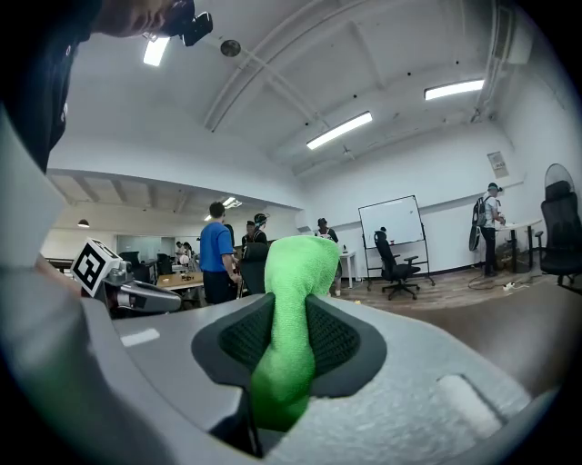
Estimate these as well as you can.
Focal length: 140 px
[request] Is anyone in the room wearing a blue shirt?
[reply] Yes, a person standing left of centre has a blue shirt on.
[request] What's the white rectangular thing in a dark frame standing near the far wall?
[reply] It's a whiteboard on a stand.
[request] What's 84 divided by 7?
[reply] 12
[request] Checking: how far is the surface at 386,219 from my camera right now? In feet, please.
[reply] 8.1
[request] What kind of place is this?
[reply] An open office or lab space
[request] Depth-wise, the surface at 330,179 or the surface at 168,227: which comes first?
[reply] surface at 330,179
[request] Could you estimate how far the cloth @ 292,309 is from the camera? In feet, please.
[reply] 0.3
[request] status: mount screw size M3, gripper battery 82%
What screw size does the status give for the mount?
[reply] M3
